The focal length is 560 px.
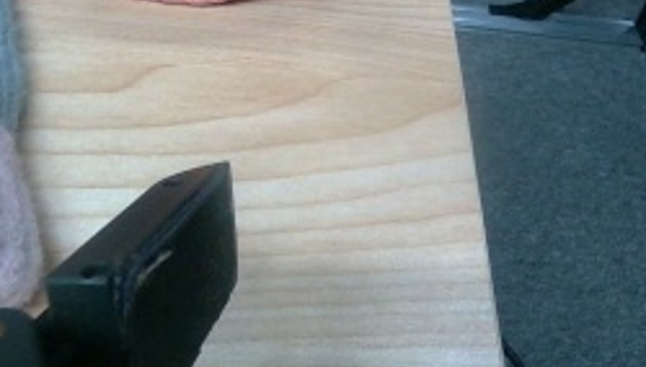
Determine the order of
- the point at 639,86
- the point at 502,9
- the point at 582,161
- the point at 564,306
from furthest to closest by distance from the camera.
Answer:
the point at 502,9 > the point at 639,86 > the point at 582,161 > the point at 564,306

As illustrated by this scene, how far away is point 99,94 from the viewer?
165mm

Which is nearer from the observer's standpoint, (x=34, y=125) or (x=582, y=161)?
(x=34, y=125)

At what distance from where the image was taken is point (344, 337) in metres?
0.120

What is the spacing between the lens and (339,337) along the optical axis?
0.120 meters

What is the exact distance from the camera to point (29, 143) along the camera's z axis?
15.3 centimetres

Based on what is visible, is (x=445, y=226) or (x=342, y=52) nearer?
(x=445, y=226)

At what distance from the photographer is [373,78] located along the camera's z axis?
172 mm

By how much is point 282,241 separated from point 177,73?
6.8 cm

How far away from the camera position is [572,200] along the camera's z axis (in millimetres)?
889

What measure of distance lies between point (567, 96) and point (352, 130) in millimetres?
1017

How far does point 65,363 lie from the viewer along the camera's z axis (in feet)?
0.215

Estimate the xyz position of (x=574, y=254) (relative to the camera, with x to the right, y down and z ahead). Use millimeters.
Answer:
(389, 110, 826)

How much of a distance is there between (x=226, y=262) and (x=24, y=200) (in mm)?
62

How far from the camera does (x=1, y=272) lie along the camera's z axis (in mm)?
116

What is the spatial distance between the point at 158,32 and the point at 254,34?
29 mm

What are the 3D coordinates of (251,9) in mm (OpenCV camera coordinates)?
(-23, -59, 192)

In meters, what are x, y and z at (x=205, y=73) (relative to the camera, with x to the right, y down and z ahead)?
(-0.034, -0.033, 0.171)

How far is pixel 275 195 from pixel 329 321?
0.037 meters

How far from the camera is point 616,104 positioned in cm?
103.7

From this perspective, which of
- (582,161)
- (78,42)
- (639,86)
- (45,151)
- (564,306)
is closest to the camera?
(45,151)

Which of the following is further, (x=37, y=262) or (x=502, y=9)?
(x=502, y=9)

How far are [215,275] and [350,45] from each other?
0.112m
